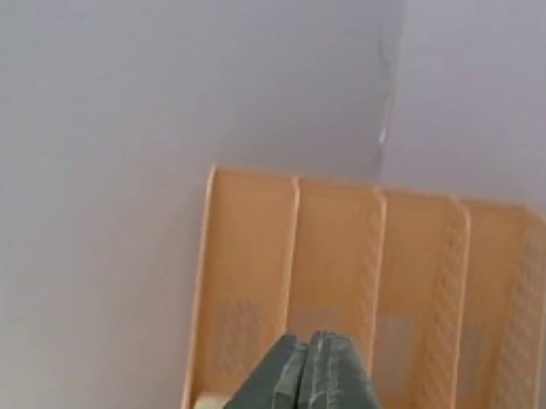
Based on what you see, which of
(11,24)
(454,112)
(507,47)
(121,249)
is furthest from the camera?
(454,112)

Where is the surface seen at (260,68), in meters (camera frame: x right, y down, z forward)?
(-0.011, -0.134, 0.835)

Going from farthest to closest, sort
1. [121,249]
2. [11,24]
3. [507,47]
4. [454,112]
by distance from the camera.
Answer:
[454,112], [507,47], [121,249], [11,24]

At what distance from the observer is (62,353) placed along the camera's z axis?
0.775 m

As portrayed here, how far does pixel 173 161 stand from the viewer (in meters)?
0.799

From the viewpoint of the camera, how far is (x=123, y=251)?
2.592 feet

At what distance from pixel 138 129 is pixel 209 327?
0.745 ft

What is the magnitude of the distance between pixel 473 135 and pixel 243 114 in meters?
0.247

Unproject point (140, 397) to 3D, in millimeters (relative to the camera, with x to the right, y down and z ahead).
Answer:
(-134, 197, 848)

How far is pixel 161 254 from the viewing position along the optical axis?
0.818 m

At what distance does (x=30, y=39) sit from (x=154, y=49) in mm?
115

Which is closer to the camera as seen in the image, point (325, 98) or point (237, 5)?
point (237, 5)

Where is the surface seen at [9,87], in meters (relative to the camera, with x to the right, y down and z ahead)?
(-0.206, -0.091, 0.679)

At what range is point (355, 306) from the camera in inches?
32.57

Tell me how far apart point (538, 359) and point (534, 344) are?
0.018 m

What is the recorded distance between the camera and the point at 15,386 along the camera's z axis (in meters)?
0.753

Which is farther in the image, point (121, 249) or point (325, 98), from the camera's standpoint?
point (325, 98)

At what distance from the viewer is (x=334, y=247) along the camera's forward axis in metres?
0.838

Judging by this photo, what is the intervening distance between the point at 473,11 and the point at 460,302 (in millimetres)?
315

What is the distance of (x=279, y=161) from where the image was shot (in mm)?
885

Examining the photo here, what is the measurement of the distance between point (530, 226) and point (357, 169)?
0.231m

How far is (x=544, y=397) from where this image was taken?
825 millimetres

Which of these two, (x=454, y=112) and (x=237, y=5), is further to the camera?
(x=454, y=112)
